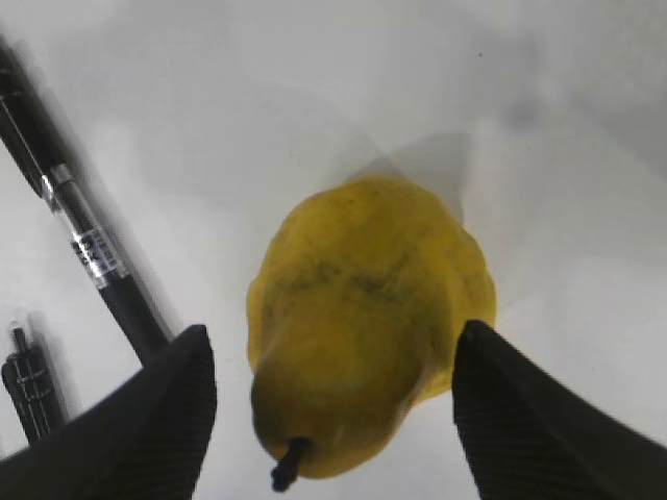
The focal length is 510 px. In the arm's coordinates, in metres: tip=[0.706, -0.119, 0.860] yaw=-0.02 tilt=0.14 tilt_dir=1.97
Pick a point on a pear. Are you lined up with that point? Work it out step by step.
Pear: pixel (370, 314)
Spot straight below the gripper: (330, 337)
Error right in the picture: about 0.009 m
Error up in the picture: about 0.009 m
Picture right, in the arm's axes = (cos(yaw), sin(yaw)) = (cos(-0.02), sin(-0.02)) = (1.000, -0.020)
Picture up, in the arm's axes = (-sin(yaw), cos(yaw)) = (0.020, 1.000)
Move = error right * picture right + error up * picture up = 0.009 * (1.000, -0.020) + 0.009 * (0.020, 1.000) = (0.009, 0.009) m
Target = tip + move = (0.706, -0.119) + (0.009, 0.009) = (0.715, -0.110) m
Length of the move = sqrt(0.009^2 + 0.009^2) = 0.013 m
Lined up (within 0.02 m)? 0.013 < 0.02, so yes
